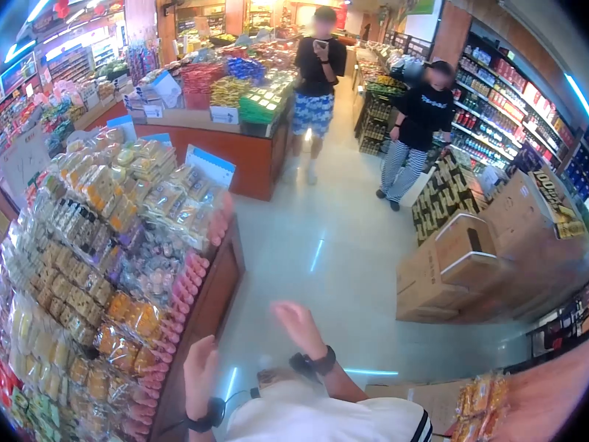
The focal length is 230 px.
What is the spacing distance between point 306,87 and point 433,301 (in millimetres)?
1915

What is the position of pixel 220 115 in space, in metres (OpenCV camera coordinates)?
(-0.547, -0.779, 1.478)

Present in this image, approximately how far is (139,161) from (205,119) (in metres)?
0.95

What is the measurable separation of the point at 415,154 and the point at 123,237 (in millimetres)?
2283

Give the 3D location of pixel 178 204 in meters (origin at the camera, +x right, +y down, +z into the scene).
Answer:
(-0.466, -0.066, 0.823)

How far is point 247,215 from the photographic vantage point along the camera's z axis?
2.19 metres

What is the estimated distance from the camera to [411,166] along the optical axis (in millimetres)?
1972

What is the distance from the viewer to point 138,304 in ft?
1.99

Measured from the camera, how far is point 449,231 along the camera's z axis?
112.2 cm

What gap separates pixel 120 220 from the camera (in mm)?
641

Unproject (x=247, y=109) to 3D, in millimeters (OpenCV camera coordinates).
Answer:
(-341, -812, 1475)

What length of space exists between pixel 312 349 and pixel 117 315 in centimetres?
68.2

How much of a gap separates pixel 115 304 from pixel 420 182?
3.76 meters

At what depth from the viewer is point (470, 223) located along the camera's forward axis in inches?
40.58

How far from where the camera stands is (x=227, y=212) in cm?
103.0

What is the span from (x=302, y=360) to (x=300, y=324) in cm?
10.3

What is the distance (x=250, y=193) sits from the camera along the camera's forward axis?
2.14 metres

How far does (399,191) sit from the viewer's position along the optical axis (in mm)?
2360
